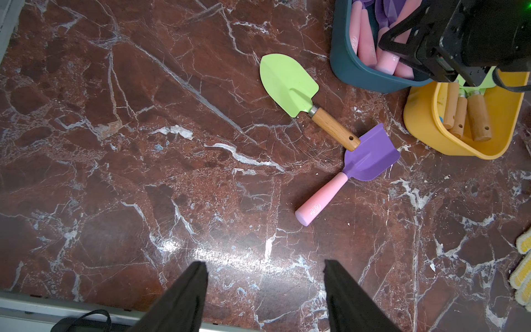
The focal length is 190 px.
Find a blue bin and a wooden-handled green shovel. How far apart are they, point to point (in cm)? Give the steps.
Blue bin: at (360, 76), depth: about 27.5 cm
Wooden-handled green shovel: at (292, 88), depth: about 29.7 cm
Difference in the image plane: about 9.8 cm
Depth difference = 29.7 - 27.5 = 2.2 cm
Distance = sqrt(difference in the image plane^2 + depth difference^2) = sqrt(9.8^2 + 2.2^2) = 10.0 cm
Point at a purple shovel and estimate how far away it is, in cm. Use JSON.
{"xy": [375, 155], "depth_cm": 31.6}
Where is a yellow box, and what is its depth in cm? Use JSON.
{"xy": [423, 122], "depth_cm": 29.8}
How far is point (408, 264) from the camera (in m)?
0.336
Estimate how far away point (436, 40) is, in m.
0.175
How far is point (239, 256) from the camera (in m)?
0.278
